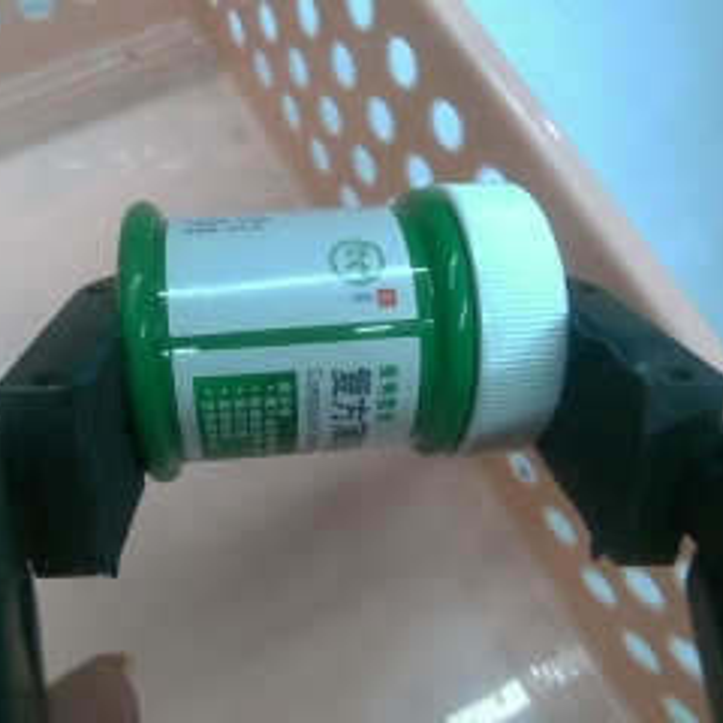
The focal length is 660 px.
how long the small green bottle in real life
Answer in millimeters.
About 51 mm, I think.
the small green bottle how wide
Answer in millimeters.
Roughly 29 mm.
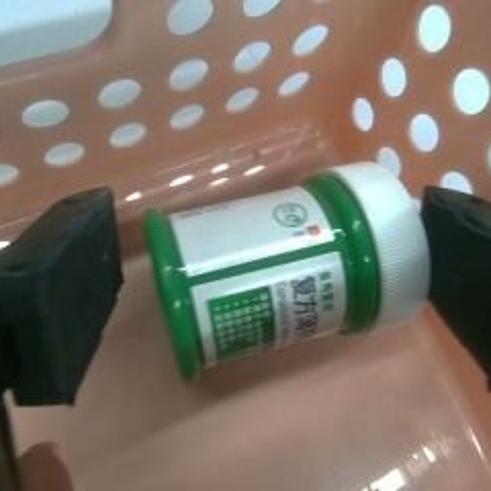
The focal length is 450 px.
how long the small jar in real life
Answer in millimeters.
About 53 mm, I think.
the small jar how wide
Answer in millimeters.
Roughly 32 mm.
